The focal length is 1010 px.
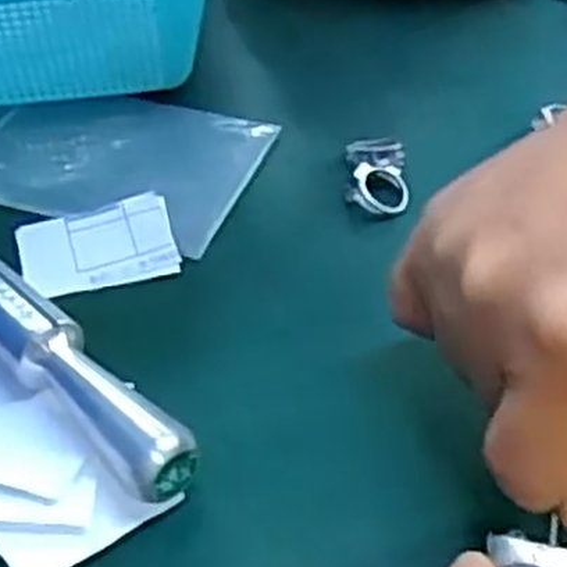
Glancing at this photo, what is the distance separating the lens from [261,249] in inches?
14.15

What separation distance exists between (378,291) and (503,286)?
0.111 m

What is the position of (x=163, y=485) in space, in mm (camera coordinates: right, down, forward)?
(-33, 54, 275)

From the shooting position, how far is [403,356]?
12.62 inches

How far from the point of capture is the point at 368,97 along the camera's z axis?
16.61 inches

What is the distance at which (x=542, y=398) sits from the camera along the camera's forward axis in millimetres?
229

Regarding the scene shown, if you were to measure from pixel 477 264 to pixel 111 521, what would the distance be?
121 mm

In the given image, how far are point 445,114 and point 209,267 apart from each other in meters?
0.125

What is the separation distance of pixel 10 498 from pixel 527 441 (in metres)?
0.138

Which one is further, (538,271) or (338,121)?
(338,121)

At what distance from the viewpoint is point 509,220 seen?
247mm

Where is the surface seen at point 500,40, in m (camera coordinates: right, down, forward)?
(0.098, -0.110, 0.454)

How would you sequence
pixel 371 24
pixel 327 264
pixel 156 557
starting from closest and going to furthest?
pixel 156 557
pixel 327 264
pixel 371 24

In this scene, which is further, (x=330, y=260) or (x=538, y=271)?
(x=330, y=260)

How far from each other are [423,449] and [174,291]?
101mm

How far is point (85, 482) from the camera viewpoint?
0.283m

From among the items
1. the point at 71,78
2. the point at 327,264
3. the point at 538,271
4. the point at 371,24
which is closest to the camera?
the point at 538,271

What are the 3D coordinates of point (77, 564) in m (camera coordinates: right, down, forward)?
(-0.055, 0.074, 0.271)

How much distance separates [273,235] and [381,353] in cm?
6.7

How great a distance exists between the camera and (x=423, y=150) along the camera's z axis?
385 mm

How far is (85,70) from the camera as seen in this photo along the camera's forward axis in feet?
1.322

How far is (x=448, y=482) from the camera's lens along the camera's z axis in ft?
0.943

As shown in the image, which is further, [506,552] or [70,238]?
[70,238]
